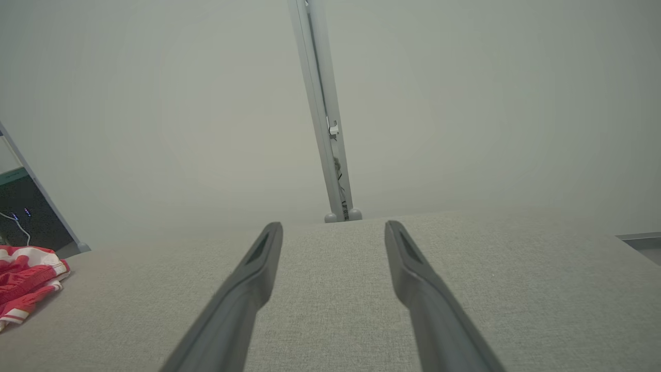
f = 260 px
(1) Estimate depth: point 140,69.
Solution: It's 642 millimetres away.
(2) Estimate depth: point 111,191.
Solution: It's 816 millimetres away.
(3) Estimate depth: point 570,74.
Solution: It's 541 millimetres away.
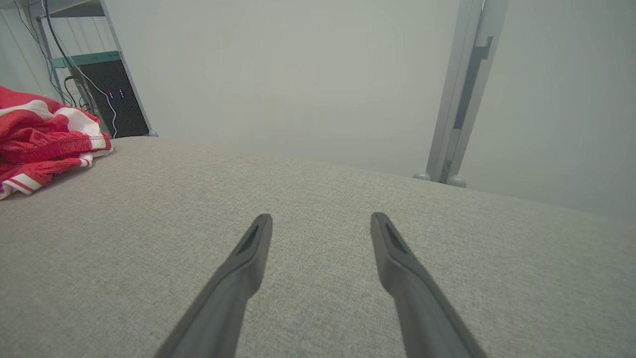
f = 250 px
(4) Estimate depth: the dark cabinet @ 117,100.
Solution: It's 1388 millimetres away.
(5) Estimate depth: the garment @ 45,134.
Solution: It's 297 millimetres away.
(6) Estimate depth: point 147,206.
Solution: It's 231 millimetres away.
